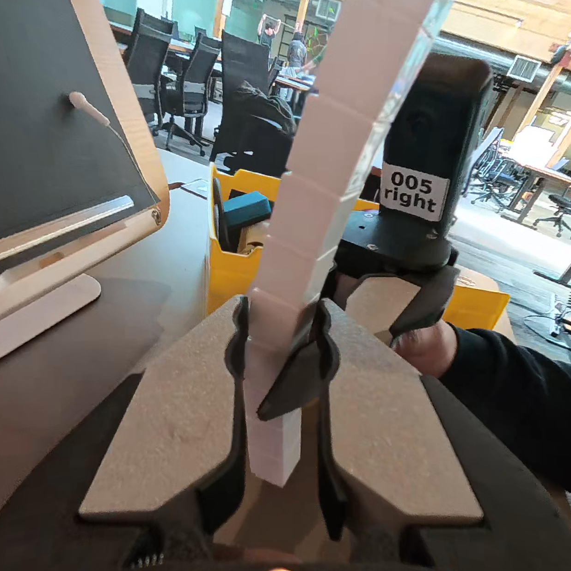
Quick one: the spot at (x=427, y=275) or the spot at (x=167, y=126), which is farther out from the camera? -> Between the spot at (x=167, y=126) and the spot at (x=427, y=275), the one lying at greater depth is the spot at (x=167, y=126).
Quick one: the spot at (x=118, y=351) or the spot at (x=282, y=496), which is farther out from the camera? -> Between the spot at (x=282, y=496) and the spot at (x=118, y=351), the one lying at greater depth is the spot at (x=118, y=351).
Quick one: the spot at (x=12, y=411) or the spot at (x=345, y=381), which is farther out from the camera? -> Between the spot at (x=345, y=381) and the spot at (x=12, y=411), the one lying at greater depth is the spot at (x=12, y=411).
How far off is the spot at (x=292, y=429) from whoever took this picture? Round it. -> The spot at (x=292, y=429) lies at roughly 16 centimetres from the camera.
